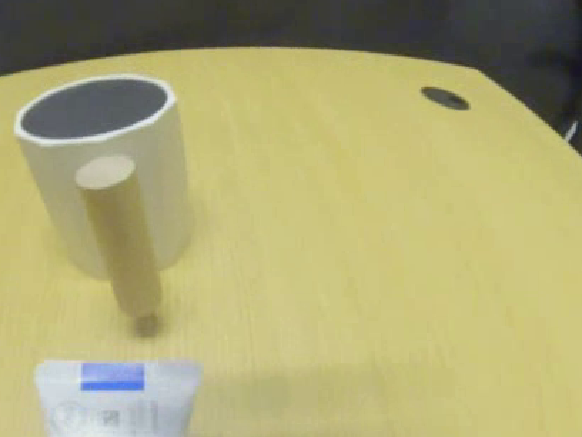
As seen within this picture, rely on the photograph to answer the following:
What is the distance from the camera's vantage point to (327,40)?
63.9 centimetres

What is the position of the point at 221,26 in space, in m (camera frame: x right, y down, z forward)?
(-0.066, -0.312, 0.600)

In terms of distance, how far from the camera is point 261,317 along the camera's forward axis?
0.801 ft

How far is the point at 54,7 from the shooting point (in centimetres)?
52.4

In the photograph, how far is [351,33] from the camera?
638 millimetres

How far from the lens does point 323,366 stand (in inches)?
8.71

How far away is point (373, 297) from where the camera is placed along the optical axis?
267mm

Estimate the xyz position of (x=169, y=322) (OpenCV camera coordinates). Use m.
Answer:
(-0.065, 0.063, 0.231)

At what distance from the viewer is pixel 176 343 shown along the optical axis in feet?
0.723

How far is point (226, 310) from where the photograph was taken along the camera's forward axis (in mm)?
244

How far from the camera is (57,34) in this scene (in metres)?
0.548
